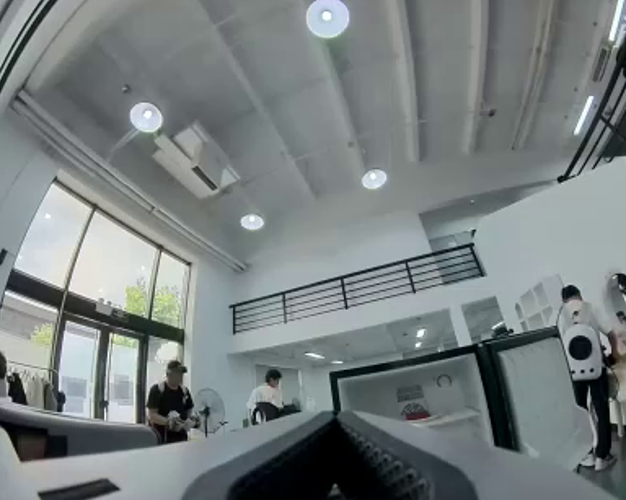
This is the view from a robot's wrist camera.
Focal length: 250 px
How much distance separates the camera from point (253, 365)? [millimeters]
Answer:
5353 millimeters
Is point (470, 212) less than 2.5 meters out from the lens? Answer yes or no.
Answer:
no
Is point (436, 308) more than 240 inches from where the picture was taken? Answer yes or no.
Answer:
no
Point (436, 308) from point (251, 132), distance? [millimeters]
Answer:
4668 millimeters
